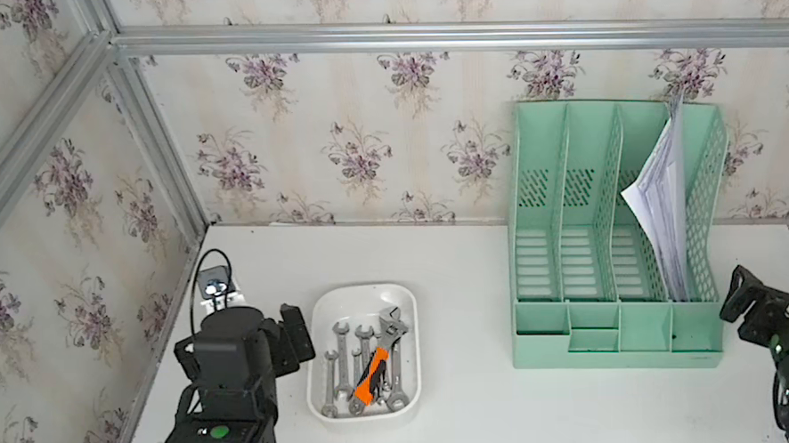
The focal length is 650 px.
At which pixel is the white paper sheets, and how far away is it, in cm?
(655, 190), 90.9 cm
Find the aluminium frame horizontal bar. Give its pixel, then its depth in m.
(231, 30), 0.974 m
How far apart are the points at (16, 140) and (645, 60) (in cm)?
87.4
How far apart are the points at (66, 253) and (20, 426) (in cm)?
23.8
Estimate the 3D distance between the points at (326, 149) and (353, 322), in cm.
31.7
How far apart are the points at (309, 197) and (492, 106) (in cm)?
39.5
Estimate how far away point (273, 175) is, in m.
1.181
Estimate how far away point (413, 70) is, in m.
1.040
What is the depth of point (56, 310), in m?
0.878
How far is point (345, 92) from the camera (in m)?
1.072
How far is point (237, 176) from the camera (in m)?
1.186
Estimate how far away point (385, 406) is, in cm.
98.3
